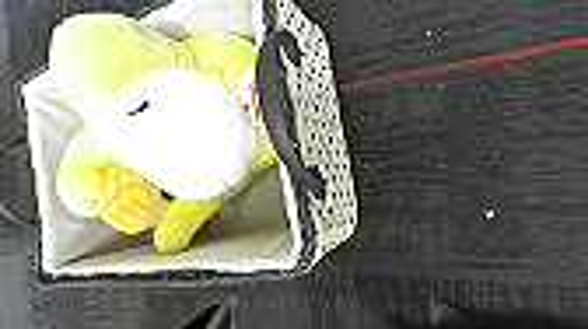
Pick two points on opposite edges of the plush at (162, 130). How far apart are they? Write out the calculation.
Actual size ≈ 19.3 cm
Edges: (79, 135), (250, 125)
Size in pixels = √((250 − 79)² + (135 − 125)²) = 171 px
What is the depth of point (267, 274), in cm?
26.6
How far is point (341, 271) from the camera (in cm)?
41.0
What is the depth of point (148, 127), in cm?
29.3
